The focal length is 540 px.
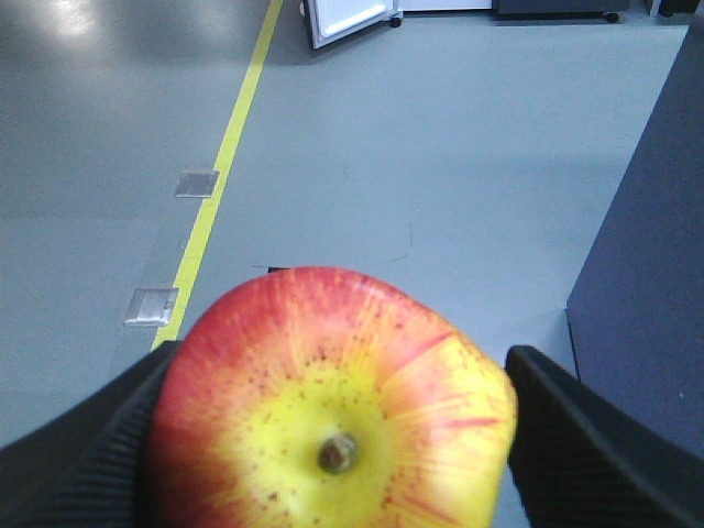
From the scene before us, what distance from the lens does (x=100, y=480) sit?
0.274 ft

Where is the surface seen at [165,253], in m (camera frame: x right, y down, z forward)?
(-0.525, 0.020, 1.545)

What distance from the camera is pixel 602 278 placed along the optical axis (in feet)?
3.517

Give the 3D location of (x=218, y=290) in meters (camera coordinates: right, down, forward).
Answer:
(-0.353, 0.119, 1.449)

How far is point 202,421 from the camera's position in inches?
3.91

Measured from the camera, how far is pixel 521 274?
4.599 ft

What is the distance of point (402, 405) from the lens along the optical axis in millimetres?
99

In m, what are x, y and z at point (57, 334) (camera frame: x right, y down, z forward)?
(-0.751, 0.227, 1.405)

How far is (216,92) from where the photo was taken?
78.88 inches

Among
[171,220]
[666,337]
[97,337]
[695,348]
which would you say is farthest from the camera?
[171,220]

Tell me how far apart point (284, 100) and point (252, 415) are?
193.5 cm

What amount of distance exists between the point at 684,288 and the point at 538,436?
761mm

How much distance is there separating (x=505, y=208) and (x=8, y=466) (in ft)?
5.092

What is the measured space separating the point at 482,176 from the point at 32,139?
1546 millimetres

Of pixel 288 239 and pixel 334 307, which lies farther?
pixel 288 239

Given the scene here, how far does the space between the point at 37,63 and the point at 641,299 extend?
2.356 m

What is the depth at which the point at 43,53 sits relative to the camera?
227.5cm

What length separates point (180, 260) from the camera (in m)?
1.526

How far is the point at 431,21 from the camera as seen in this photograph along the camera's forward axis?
2180 millimetres

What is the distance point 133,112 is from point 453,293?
1.342 meters

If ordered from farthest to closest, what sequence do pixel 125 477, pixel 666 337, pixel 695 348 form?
pixel 666 337, pixel 695 348, pixel 125 477

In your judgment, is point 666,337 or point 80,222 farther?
point 80,222
